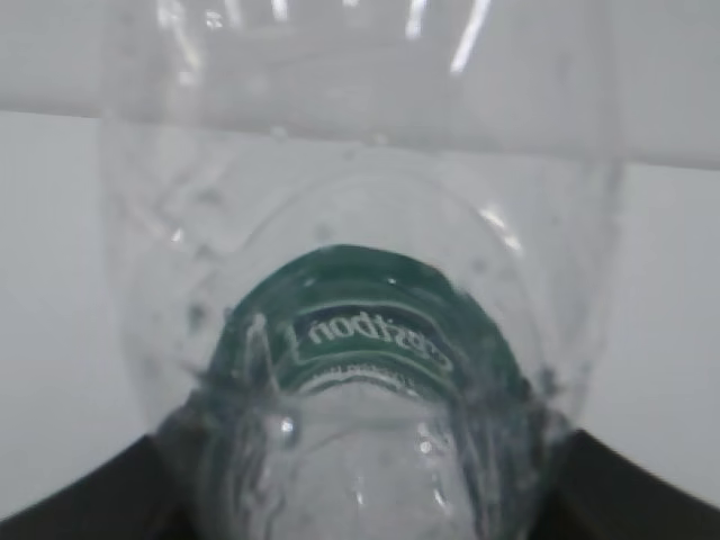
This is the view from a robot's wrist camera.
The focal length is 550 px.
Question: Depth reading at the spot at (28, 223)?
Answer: 11.4in

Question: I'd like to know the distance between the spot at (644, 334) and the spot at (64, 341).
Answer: 9.5in

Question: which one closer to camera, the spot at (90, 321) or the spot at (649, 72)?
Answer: The spot at (90, 321)

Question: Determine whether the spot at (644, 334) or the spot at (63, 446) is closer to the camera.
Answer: The spot at (63, 446)

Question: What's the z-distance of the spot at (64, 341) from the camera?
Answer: 9.0in

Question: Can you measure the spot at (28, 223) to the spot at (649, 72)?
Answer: 14.6in

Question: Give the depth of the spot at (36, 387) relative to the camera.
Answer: 8.3in

